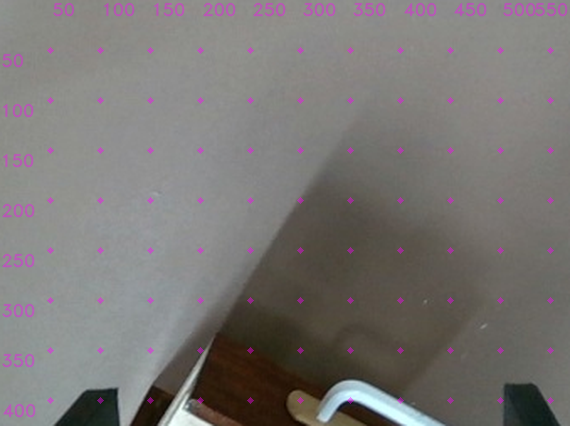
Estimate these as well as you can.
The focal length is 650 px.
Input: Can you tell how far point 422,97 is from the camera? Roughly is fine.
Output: The depth is 48 centimetres.
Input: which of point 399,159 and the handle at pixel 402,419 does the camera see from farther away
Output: Point 399,159 is more distant.
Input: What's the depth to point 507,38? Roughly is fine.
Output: Roughly 46 centimetres.
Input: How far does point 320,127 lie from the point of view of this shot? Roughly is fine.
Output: Close to 50 centimetres.
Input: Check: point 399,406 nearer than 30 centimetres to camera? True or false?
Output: false
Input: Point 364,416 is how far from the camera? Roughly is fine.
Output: 45 centimetres.
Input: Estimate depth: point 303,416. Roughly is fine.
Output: Approximately 41 centimetres.
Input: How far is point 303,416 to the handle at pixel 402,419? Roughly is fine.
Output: approx 6 centimetres
